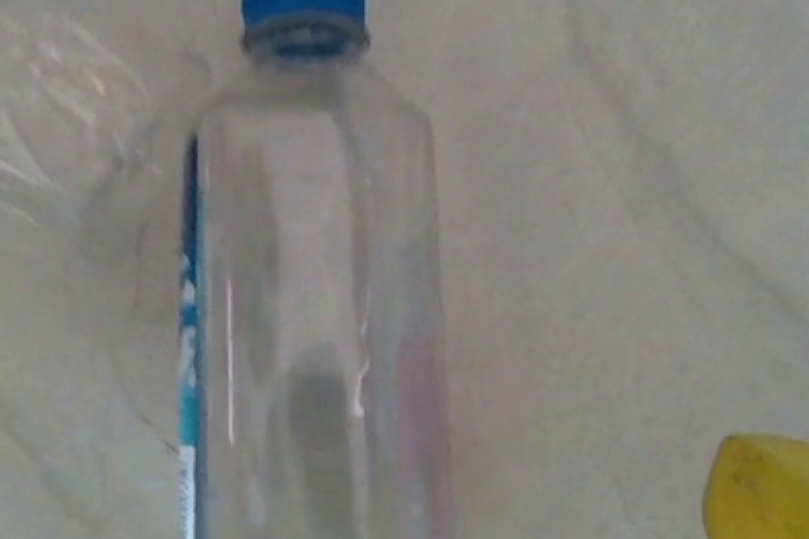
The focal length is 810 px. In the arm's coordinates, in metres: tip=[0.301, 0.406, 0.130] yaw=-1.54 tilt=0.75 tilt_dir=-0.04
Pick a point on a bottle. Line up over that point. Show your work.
Bottle: pixel (313, 439)
Going straight down, the gripper lands at: (280, 460)
Gap right in the image ≈ 0.006 m
Gap up in the image ≈ 0.004 m
Image right, in the arm's axes = (cos(yaw), sin(yaw)) = (cos(-1.54), sin(-1.54)) = (0.031, -1.000)
Image up, in the arm's axes = (-sin(yaw), cos(yaw)) = (1.000, 0.031)
Move = gap right × image right + gap up × image up = 0.006 × (0.031, -1.000) + 0.004 × (1.000, 0.031) = (0.004, -0.006) m
Target = tip + move = (0.301, 0.406) + (0.004, -0.006) = (0.305, 0.400) m
Distance to move = √(0.004² + (-0.006)²) = 0.007 m
Lined up before the move (within 0.02 m)? 0.007 < 0.02, so yes
